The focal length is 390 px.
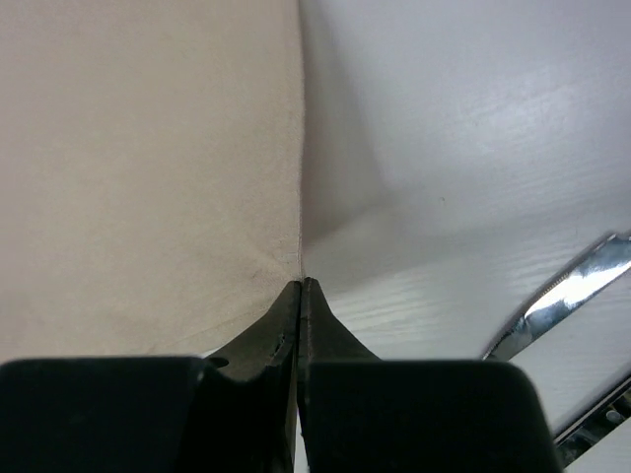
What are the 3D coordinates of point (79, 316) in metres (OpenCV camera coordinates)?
(-0.202, 0.066, 0.327)

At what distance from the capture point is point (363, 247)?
0.774 ft

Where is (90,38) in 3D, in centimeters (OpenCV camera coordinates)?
(-15.0, -13.2, 25.4)

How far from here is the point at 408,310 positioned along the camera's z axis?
0.233 meters

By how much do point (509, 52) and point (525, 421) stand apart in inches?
8.21

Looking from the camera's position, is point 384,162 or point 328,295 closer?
point 384,162

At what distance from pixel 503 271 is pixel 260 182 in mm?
150

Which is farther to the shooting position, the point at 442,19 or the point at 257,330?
the point at 442,19

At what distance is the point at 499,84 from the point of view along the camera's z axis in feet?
0.641

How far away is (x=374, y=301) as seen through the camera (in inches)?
9.42

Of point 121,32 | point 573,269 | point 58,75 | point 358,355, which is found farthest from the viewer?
point 58,75

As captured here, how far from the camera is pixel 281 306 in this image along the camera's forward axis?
113 millimetres

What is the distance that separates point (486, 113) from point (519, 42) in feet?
0.116

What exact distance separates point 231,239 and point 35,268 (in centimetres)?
20.1

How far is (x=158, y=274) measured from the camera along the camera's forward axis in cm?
28.9

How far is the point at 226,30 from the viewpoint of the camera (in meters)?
0.223

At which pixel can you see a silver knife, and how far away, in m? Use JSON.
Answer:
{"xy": [567, 296], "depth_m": 0.201}

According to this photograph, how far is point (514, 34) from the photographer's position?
189 millimetres
